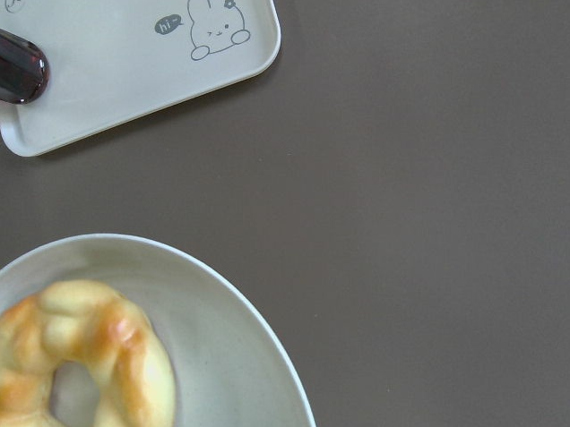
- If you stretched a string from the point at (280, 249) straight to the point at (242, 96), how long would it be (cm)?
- 14.4 centimetres
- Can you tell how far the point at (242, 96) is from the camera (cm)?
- 37.8 centimetres
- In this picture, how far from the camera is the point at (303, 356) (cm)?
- 36.4 centimetres
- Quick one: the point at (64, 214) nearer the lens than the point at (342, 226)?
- Nope
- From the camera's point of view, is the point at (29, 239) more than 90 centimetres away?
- Nope
